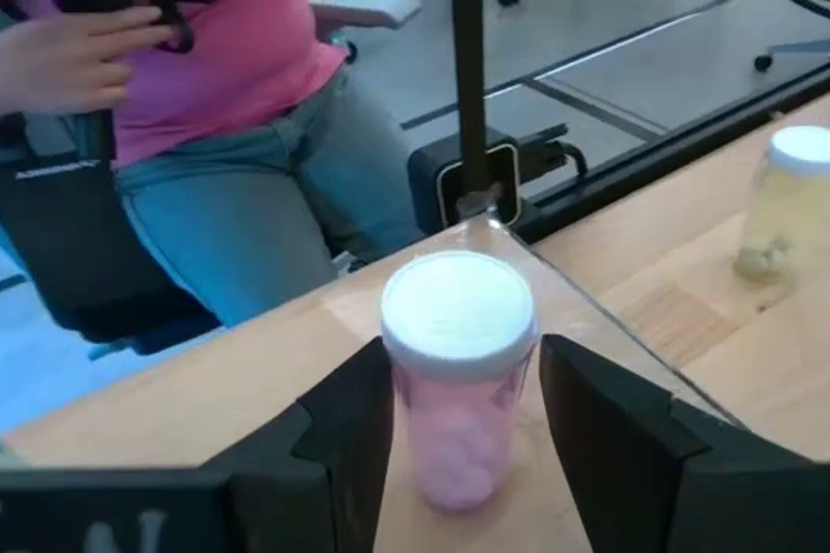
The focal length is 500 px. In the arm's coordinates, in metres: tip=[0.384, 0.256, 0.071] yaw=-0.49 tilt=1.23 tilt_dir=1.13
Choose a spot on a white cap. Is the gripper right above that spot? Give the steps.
White cap: at (458, 315)
Going straight down, the gripper lands at: (476, 358)
Offset right in the picture ≈ -0.002 m
Offset up in the picture ≈ -0.008 m (measured parallel to the ground, though from here the point appears above the landing spot)
Picture right, in the arm's axes = (cos(yaw), sin(yaw)) = (cos(-0.49), sin(-0.49)) = (0.882, -0.471)
Picture up, in the arm's axes = (-sin(yaw), cos(yaw)) = (0.471, 0.882)
Move = offset right × picture right + offset up × picture up = -0.002 × (0.882, -0.471) + (-0.008) × (0.471, 0.882) = (-0.006, -0.006) m
Target = tip + move = (0.384, 0.256) + (-0.006, -0.006) = (0.378, 0.250) m
Length of the move = √((-0.006)² + (-0.006)²) = 0.008 m
Lined up (within 0.02 m)? 0.008 < 0.02, so yes
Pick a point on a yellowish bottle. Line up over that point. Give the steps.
Yellowish bottle: at (786, 200)
Going straight down, the gripper lands at: (476, 358)
Offset right in the picture ≈ 0.125 m
Offset up in the picture ≈ 0.094 m
Picture right, in the arm's axes = (cos(yaw), sin(yaw)) = (cos(-0.49), sin(-0.49)) = (0.882, -0.471)
Picture up, in the arm's axes = (-sin(yaw), cos(yaw)) = (0.471, 0.882)
Move = offset right × picture right + offset up × picture up = 0.125 × (0.882, -0.471) + 0.094 × (0.471, 0.882) = (0.155, 0.024) m
Target = tip + move = (0.384, 0.256) + (0.155, 0.024) = (0.539, 0.280) m
Length of the move = √(0.155² + 0.024²) = 0.157 m
Already lined up (within 0.02 m)? 0.157 ≥ 0.02, so no
